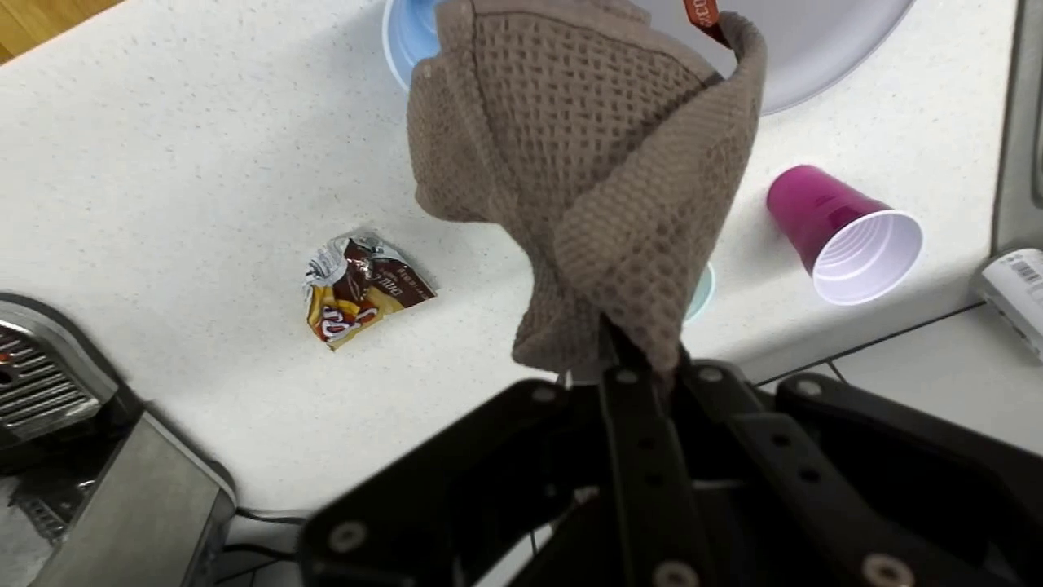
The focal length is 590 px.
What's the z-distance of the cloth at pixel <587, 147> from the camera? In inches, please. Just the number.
5.9
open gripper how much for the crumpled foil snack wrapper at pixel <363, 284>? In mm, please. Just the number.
94
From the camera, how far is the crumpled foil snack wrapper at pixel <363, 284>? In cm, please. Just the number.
51.0
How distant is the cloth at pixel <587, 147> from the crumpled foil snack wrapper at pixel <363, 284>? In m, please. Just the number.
0.393
